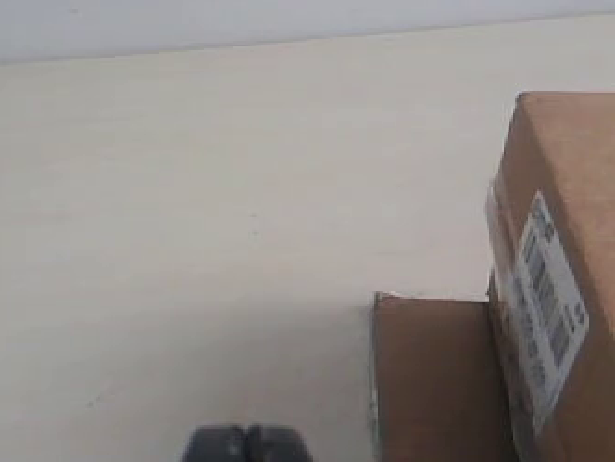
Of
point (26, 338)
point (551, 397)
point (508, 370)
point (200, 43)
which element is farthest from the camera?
point (200, 43)

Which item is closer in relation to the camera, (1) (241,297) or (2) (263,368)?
(2) (263,368)

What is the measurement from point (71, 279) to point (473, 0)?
388 millimetres

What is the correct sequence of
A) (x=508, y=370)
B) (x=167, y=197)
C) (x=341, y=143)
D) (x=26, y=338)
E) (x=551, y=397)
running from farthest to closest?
(x=341, y=143), (x=167, y=197), (x=26, y=338), (x=508, y=370), (x=551, y=397)

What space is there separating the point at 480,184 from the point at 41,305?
0.244m

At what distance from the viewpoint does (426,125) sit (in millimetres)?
564

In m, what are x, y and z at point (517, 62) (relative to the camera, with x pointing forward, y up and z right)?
(0.637, 0.114, 0.142)

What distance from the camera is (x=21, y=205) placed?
1.597ft

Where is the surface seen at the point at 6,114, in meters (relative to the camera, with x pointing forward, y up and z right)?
(0.573, 0.074, -0.192)

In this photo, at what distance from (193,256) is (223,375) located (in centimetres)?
8.6

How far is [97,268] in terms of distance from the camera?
441 mm

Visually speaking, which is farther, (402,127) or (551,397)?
(402,127)

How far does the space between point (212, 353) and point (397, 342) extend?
8.0 centimetres

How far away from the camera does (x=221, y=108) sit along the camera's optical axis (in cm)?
58.1

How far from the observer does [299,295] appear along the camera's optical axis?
0.426 m

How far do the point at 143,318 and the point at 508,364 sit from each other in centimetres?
16.2

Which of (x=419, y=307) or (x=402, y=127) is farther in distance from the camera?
(x=402, y=127)

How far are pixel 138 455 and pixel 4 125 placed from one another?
29.3 cm

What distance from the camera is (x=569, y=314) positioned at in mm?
279

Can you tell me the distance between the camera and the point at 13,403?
0.365 m

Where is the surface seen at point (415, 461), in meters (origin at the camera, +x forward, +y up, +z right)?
(0.342, -0.086, 0.040)

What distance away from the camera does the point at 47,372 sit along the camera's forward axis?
381 millimetres

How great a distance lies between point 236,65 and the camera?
0.633 m
